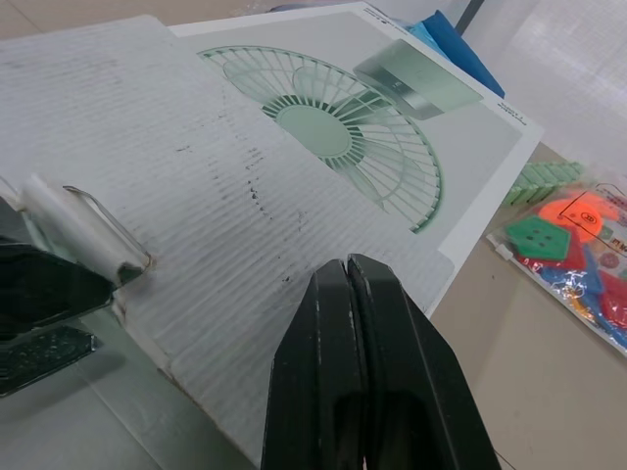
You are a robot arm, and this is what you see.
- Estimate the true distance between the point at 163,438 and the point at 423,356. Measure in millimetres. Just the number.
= 116
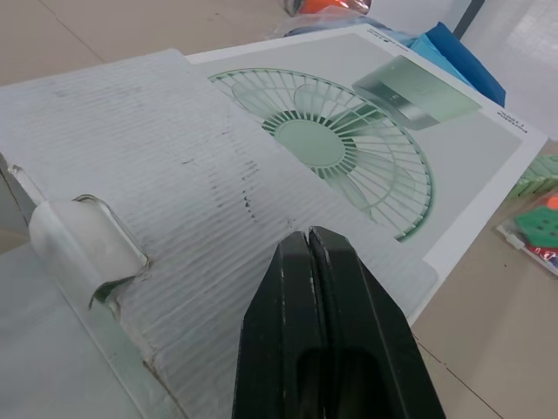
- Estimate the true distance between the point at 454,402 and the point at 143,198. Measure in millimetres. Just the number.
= 177
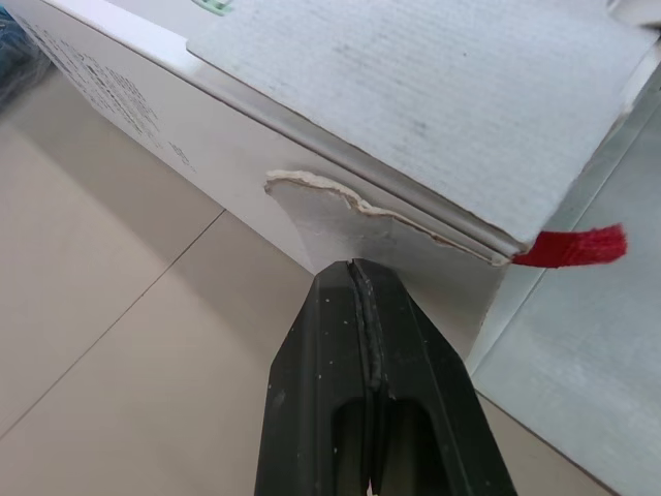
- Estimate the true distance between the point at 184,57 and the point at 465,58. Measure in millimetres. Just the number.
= 62
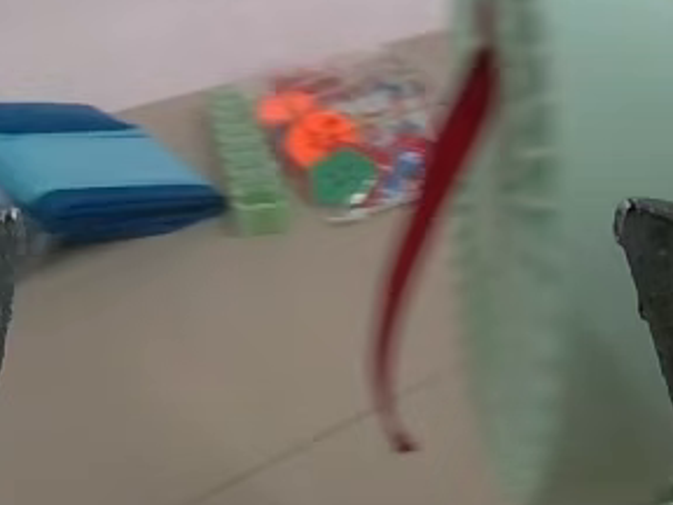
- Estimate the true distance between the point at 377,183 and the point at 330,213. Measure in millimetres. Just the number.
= 34
